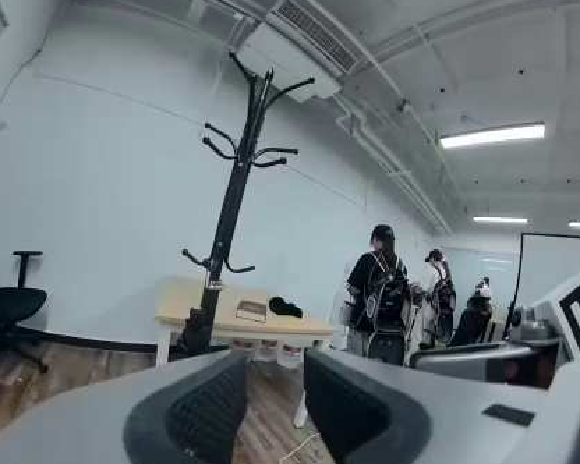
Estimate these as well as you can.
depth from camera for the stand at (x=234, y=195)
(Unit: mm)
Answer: Roughly 591 millimetres
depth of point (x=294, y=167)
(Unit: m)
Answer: Roughly 2.388 metres
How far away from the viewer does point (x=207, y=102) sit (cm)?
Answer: Roughly 173.6 centimetres
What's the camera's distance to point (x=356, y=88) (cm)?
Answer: Roughly 217.6 centimetres
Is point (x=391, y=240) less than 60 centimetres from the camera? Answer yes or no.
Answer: No
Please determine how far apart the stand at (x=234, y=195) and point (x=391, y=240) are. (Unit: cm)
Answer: Roughly 138.3 centimetres
